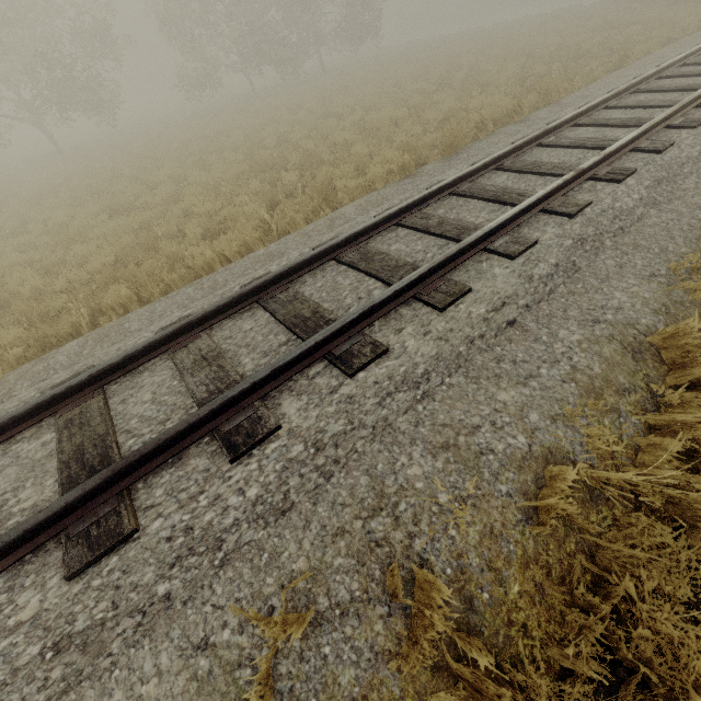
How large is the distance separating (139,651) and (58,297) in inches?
267

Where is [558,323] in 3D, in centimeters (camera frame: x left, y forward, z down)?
(-202, 341, -26)

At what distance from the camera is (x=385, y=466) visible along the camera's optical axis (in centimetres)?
268

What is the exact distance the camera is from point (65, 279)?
685 centimetres

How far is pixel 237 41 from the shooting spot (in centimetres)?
2362

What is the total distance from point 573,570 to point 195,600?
8.11ft

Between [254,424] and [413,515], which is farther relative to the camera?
[254,424]

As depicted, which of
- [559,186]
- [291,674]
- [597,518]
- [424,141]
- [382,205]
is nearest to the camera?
[291,674]

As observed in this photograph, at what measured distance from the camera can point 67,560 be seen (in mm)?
2420

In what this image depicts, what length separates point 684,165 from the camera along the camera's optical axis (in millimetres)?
5074

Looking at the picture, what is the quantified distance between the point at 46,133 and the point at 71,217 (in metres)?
18.5

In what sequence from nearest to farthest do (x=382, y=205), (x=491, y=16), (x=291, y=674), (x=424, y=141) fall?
1. (x=291, y=674)
2. (x=382, y=205)
3. (x=424, y=141)
4. (x=491, y=16)

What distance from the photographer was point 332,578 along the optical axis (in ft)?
7.23

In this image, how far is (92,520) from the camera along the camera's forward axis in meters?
2.60

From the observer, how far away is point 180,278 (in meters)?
6.13

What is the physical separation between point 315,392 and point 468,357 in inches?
57.6

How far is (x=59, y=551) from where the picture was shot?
2.54m

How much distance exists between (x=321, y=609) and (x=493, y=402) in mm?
1935

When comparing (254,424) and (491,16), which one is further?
(491,16)

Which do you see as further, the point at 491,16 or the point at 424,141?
the point at 491,16

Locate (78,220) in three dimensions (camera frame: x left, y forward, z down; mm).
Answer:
(8063, 10383, -3845)

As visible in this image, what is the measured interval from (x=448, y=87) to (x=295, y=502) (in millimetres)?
19088

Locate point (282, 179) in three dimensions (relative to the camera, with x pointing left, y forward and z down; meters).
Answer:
(1.91, 9.77, -4.78)
